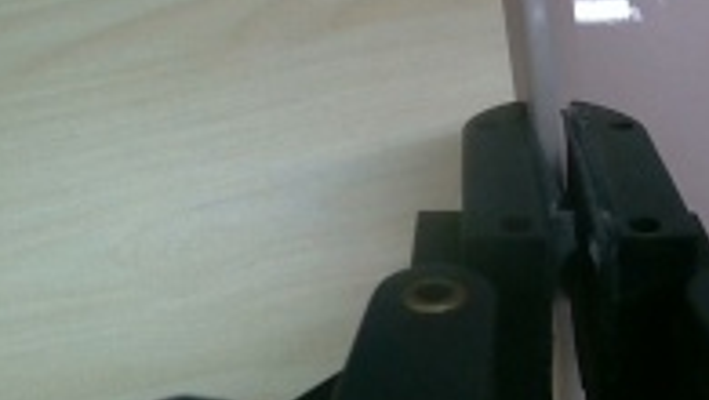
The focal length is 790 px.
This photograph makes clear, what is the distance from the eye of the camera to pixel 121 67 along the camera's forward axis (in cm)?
27.0

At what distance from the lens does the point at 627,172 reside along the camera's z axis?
88 mm

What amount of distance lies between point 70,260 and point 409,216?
10.6 cm

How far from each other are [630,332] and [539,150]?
3.1 cm

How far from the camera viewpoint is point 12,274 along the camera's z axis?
264 millimetres

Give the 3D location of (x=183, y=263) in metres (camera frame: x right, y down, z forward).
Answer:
(-0.053, 0.019, 0.265)

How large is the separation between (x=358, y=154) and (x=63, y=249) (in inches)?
3.77

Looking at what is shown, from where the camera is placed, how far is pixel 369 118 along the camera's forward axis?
27.0 cm

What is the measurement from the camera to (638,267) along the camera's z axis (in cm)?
7.7

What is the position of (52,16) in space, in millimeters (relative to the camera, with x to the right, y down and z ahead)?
(-98, -61, 271)

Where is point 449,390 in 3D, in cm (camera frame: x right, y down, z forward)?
(0.8, 1.5, 6.3)

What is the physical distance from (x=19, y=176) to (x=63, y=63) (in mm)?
38

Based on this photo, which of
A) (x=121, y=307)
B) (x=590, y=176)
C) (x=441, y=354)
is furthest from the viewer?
(x=121, y=307)

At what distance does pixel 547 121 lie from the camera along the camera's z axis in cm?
10.7

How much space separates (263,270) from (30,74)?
0.098 meters

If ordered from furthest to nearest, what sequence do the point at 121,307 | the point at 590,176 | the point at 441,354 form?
the point at 121,307, the point at 590,176, the point at 441,354

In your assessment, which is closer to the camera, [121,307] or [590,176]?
[590,176]

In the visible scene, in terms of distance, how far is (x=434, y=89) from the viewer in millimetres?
271

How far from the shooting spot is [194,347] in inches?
10.32

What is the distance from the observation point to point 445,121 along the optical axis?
0.270 meters

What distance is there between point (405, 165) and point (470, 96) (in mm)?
34

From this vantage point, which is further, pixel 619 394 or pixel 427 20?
pixel 427 20

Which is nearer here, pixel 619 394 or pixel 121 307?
pixel 619 394
